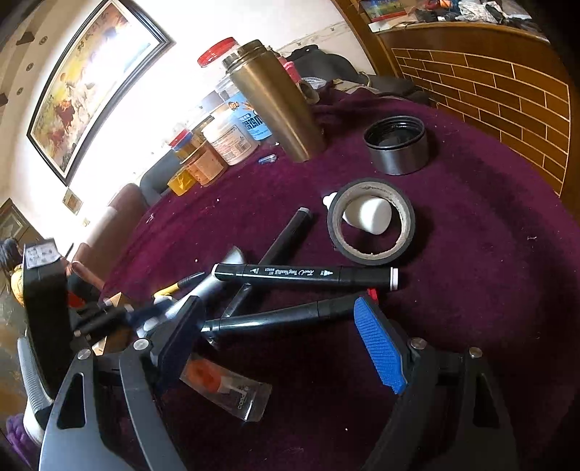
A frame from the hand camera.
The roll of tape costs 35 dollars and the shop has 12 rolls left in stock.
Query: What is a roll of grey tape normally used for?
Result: Sticking or sealing things together
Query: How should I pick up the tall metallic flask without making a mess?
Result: Hold it firmly around the body and keep it upright in case there is liquid inside.
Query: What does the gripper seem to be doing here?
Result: It seems to be reaching for one of the dark pen-like objects on the purple cloth.
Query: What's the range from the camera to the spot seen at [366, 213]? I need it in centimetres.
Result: 14.5 cm
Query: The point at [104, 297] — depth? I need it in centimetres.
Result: 48.9 cm
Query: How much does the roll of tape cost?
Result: The roll of tape costs 35 dollars.
